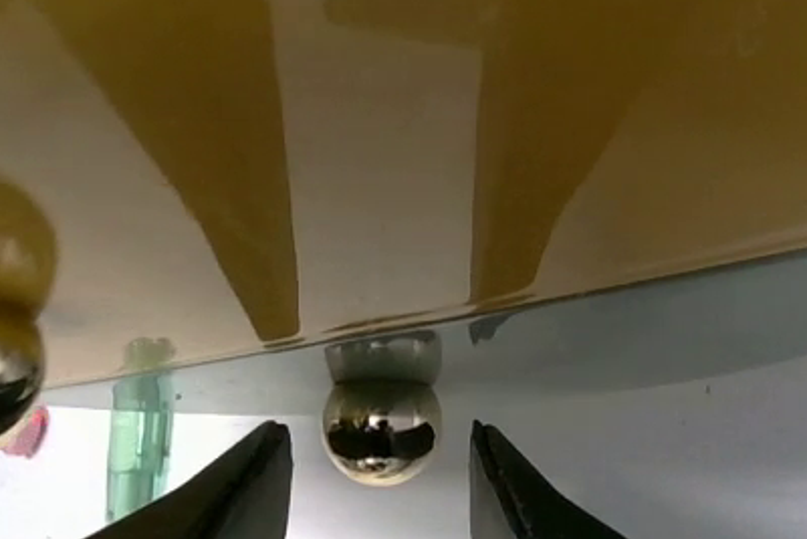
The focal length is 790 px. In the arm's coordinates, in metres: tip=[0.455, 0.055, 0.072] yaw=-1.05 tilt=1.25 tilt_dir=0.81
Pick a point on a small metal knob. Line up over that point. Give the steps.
Small metal knob: pixel (382, 428)
Spot straight below the gripper: (378, 444)
Gap right in the picture ≈ 0.005 m
Gap up in the picture ≈ 0.002 m
Picture right, in the arm's axes = (cos(yaw), sin(yaw)) = (cos(-1.05), sin(-1.05)) = (0.498, -0.867)
Picture up, in the arm's axes = (-sin(yaw), cos(yaw)) = (0.867, 0.498)
Move = gap right × picture right + gap up × picture up = 0.005 × (0.498, -0.867) + 0.002 × (0.867, 0.498) = (0.004, -0.003) m
Goal = tip + move = (0.455, 0.055) + (0.004, -0.003) = (0.459, 0.052) m
Distance to move = √(0.004² + (-0.003)²) = 0.005 m
Lined up before moving (within 0.02 m)? 0.005 < 0.02, so yes
